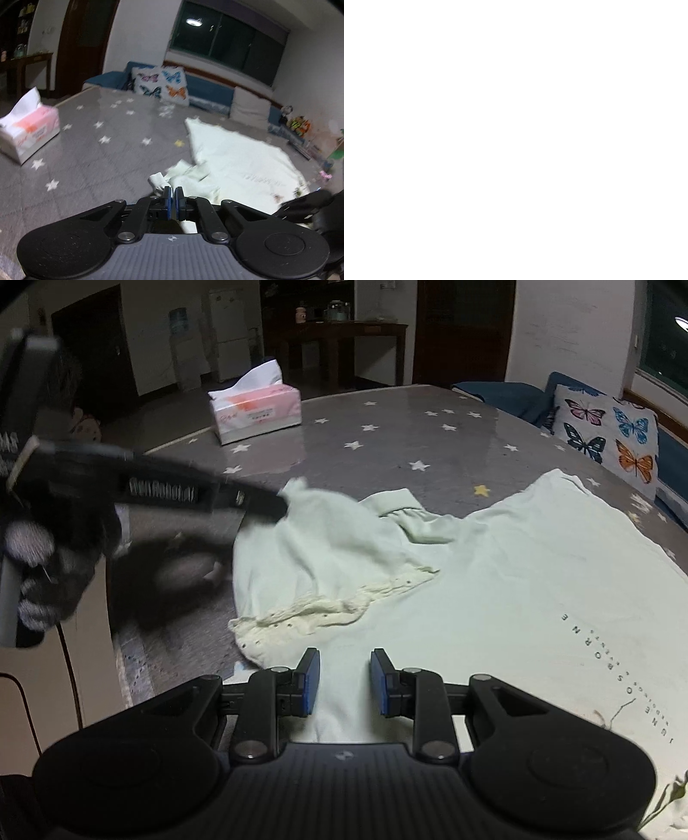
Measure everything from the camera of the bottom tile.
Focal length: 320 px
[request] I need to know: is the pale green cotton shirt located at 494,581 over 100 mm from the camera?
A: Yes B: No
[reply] A
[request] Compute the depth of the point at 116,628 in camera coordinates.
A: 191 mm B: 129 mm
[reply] A
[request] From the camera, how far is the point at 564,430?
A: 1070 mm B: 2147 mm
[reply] A
